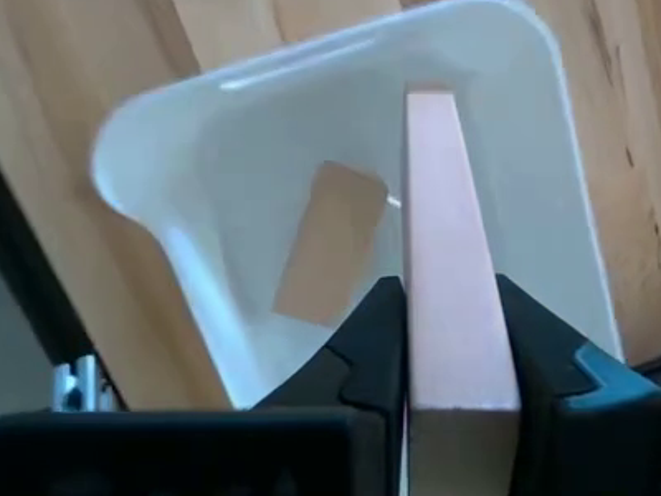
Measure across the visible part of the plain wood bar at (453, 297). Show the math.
Actual span ≈ 1.4 cm
Edges: (409, 298), (500, 296)
Span in the image = sqrt((500 - 409)^2 + (298 - 296)^2) = 91 px
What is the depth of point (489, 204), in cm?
25.1
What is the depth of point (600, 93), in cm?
24.5
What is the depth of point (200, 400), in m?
0.261
